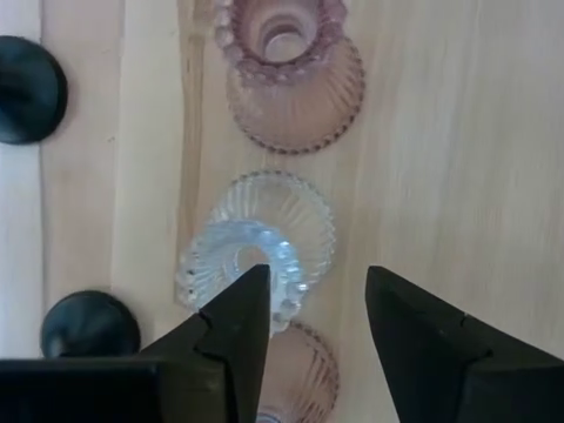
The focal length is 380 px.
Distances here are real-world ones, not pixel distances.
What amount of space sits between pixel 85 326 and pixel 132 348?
3.4 cm

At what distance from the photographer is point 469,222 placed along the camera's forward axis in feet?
0.64

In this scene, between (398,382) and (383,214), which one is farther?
(383,214)

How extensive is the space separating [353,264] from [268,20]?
128mm

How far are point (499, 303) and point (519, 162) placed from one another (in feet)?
0.24

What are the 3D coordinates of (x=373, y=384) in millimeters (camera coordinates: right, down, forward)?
(50, 95, 205)

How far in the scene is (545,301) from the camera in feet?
0.64

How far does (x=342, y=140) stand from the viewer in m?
0.20

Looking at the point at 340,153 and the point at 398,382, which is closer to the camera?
the point at 398,382

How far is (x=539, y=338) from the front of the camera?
0.645 feet

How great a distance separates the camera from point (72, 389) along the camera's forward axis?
0.116 ft

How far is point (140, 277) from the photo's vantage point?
0.26m

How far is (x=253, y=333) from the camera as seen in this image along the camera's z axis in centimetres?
7.7

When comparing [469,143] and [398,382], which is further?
[469,143]

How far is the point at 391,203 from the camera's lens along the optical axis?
19.7 centimetres

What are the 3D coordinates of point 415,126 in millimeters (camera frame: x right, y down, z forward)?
(68, -43, 193)
